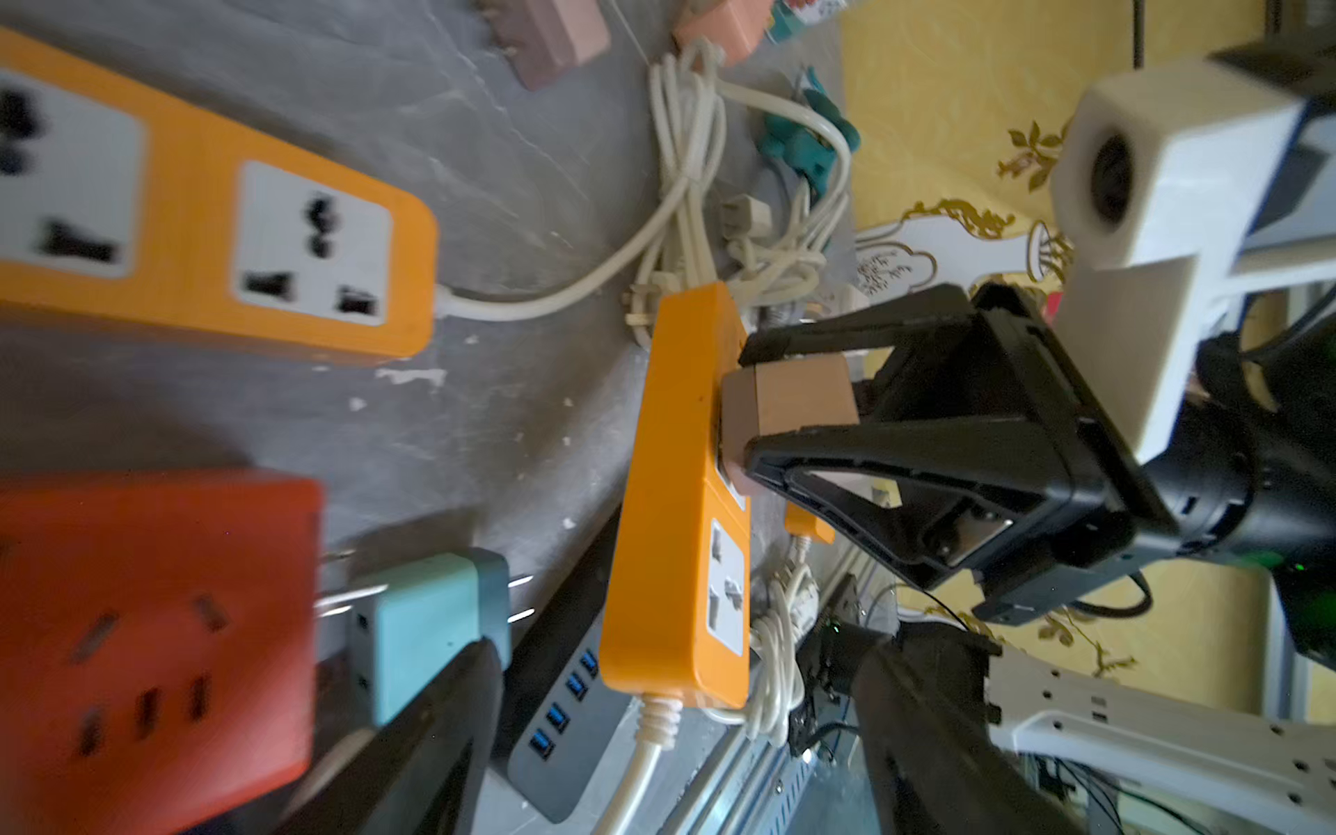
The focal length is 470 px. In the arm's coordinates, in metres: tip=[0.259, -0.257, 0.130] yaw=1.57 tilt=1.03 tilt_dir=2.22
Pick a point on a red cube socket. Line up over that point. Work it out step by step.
Red cube socket: pixel (155, 572)
Spot straight below the gripper: (431, 580)
Gap right in the image ≈ -0.067 m
Gap up in the image ≈ 0.022 m
Image right, in the arm's axes = (cos(yaw), sin(yaw)) = (cos(1.57), sin(1.57)) = (0.001, 1.000)
Image up, in the arm's axes = (-sin(yaw), cos(yaw)) = (-1.000, 0.001)
Move = gap right × image right + gap up × image up = -0.067 × (0.001, 1.000) + 0.022 × (-1.000, 0.001) = (-0.022, -0.067) m
Goal = tip + move = (0.259, -0.257) + (-0.022, -0.067) = (0.237, -0.324) m
Distance to move = √((-0.022)² + (-0.067)²) = 0.071 m
Lined up before the move (within 0.02 m)? 0.071 ≥ 0.02, so no
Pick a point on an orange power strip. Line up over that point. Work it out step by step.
Orange power strip: pixel (174, 221)
Spot straight below the gripper: (431, 580)
Gap right in the image ≈ -0.066 m
Gap up in the image ≈ 0.089 m
Image right, in the arm's axes = (cos(yaw), sin(yaw)) = (cos(1.57), sin(1.57)) = (0.001, 1.000)
Image up, in the arm's axes = (-sin(yaw), cos(yaw)) = (-1.000, 0.001)
Move = gap right × image right + gap up × image up = -0.066 × (0.001, 1.000) + 0.089 × (-1.000, 0.001) = (-0.089, -0.066) m
Goal = tip + move = (0.259, -0.257) + (-0.089, -0.066) = (0.170, -0.323) m
Distance to move = √((-0.089)² + (-0.066)²) = 0.111 m
Lined up before the move (within 0.02 m)? 0.111 ≥ 0.02, so no
